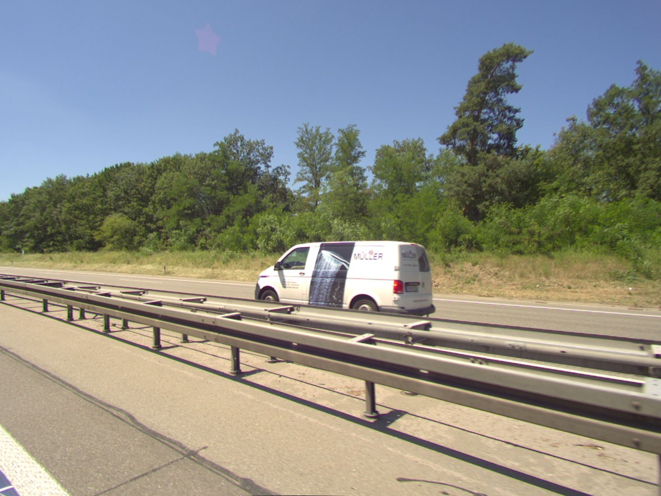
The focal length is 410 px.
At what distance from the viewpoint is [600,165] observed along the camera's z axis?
34884 millimetres

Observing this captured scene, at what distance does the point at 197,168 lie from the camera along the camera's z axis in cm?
6032

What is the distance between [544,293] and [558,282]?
10.9 inches

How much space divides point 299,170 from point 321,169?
8.87 ft

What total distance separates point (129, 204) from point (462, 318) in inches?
3191

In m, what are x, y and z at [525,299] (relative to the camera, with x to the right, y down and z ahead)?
(3.28, 0.85, 7.25)

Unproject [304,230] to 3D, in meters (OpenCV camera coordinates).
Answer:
(-2.38, -1.50, 36.72)

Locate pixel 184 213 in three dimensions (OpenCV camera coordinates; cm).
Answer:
(-2172, -496, 5977)

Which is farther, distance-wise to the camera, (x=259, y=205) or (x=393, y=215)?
(x=259, y=205)

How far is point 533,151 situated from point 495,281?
33630 millimetres

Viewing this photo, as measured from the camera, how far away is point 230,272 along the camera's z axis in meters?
36.1

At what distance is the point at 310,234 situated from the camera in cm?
3506

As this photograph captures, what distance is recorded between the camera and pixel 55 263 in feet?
208

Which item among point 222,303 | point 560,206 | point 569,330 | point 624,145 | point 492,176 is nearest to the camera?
point 569,330

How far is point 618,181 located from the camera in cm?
3328

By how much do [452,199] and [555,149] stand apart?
13.4m

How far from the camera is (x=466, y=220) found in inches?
1148

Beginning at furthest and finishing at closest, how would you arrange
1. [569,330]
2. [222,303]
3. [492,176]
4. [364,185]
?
[364,185] > [492,176] > [222,303] > [569,330]

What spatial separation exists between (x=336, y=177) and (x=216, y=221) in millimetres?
23910

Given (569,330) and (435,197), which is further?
(435,197)

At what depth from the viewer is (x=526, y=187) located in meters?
33.9

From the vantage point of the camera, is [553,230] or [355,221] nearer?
[553,230]

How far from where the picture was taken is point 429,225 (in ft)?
124
